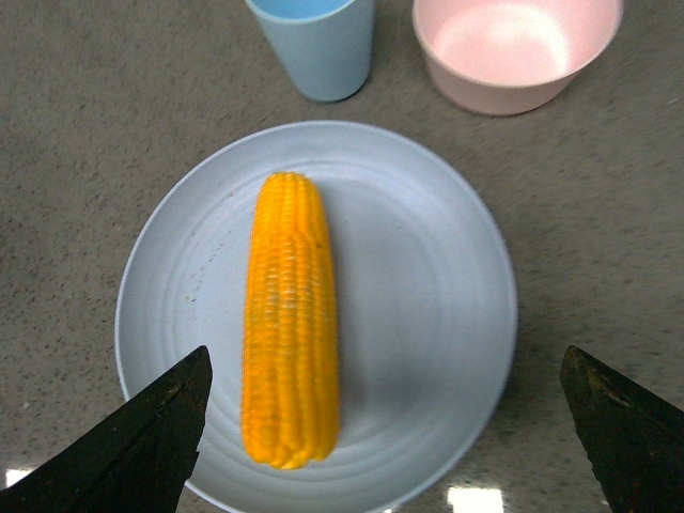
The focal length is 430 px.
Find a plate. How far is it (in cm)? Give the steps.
Location: (429, 309)
Opposite edges: (117, 316), (515, 316)
Apparent size = 515 − 117 = 398 px
True size ≈ 22.0 cm
Depth = focal length × true size ÷ apparent size = 430 × 22.0 ÷ 398 = 23.8 cm
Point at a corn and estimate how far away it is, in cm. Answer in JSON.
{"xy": [291, 401], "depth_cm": 19.4}
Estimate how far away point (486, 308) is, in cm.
22.8
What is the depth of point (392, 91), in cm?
30.1
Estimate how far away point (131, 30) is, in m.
0.36
